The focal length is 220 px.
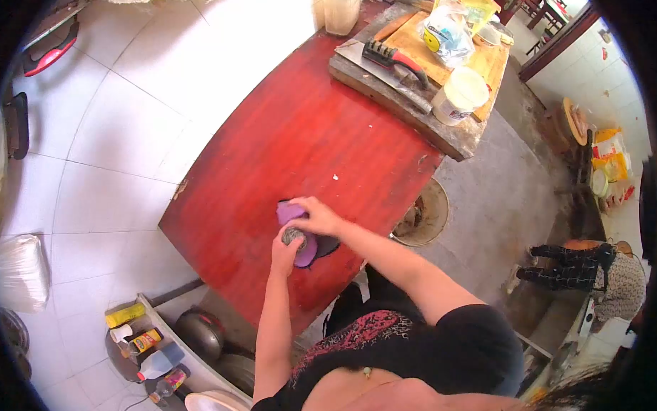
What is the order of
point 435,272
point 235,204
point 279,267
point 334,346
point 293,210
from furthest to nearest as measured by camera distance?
point 235,204, point 293,210, point 279,267, point 435,272, point 334,346

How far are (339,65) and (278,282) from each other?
22.92 inches

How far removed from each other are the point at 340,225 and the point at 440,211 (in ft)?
2.668

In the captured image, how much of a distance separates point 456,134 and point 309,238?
0.487 metres

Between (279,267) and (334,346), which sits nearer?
(334,346)

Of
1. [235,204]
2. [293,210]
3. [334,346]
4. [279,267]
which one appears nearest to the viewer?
[334,346]

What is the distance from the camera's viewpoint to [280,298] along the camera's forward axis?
0.422 meters

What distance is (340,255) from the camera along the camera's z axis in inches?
22.04

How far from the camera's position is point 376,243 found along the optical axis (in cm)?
43.2

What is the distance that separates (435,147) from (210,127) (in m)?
0.661

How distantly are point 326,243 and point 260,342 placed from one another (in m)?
0.373

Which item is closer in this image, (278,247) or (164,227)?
(278,247)

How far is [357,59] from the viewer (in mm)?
525

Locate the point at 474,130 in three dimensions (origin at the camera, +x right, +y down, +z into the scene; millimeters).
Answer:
(423, -219, 509)

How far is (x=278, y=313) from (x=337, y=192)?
1.106 ft

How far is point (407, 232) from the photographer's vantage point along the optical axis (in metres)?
1.287

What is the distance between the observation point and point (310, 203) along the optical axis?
1.743 feet

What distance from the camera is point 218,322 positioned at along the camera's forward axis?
1.214 m

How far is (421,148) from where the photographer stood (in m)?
0.569

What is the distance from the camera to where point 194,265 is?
0.598m

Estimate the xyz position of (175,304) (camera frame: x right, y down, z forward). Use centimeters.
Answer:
(-86.3, 55.8, 93.1)

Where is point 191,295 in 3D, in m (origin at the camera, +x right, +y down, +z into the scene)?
(-0.860, 0.563, 1.104)

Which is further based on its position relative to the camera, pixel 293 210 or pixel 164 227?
pixel 164 227
